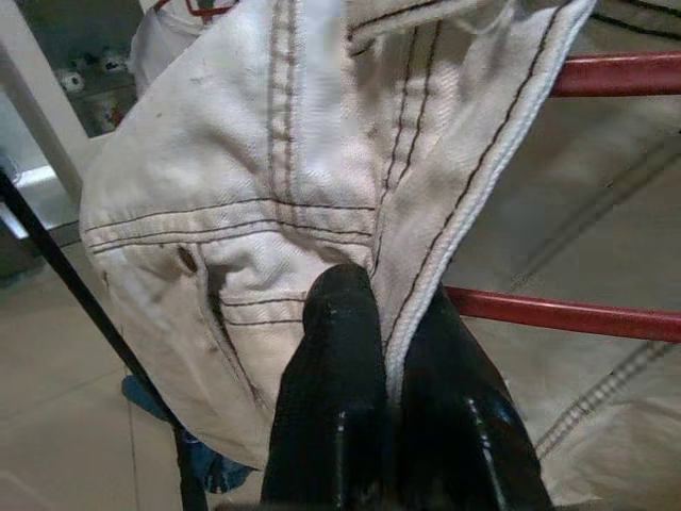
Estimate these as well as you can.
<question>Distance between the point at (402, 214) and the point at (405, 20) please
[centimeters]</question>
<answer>3.8 cm</answer>
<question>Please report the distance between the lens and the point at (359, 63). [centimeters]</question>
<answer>9.5 cm</answer>
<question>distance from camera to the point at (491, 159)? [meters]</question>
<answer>0.066 m</answer>
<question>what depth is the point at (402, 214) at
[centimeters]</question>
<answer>7.7 cm</answer>
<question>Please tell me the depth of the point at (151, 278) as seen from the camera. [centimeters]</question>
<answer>12.7 cm</answer>
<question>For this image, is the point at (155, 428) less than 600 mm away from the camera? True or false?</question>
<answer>false</answer>
